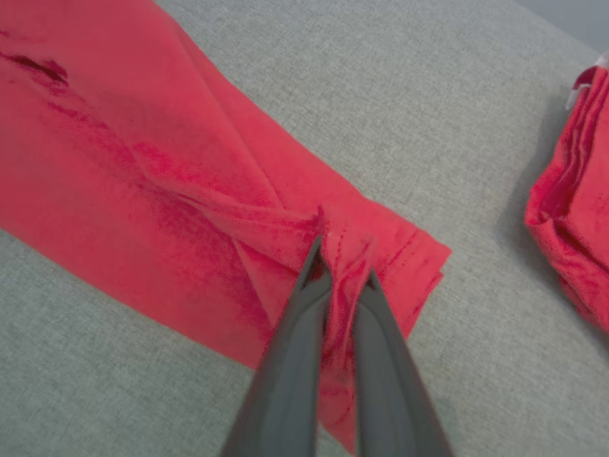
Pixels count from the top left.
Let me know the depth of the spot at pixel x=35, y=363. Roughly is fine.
142 millimeters.

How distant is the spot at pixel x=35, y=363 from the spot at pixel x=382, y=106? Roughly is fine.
210 millimeters.

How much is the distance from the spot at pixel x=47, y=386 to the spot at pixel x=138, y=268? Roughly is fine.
61 millimeters.

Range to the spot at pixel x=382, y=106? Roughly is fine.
179 millimeters.

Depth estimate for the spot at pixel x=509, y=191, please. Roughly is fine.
168 millimeters.

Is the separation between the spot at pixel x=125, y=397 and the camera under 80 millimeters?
No.

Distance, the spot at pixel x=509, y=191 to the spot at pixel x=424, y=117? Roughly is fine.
66 millimeters.

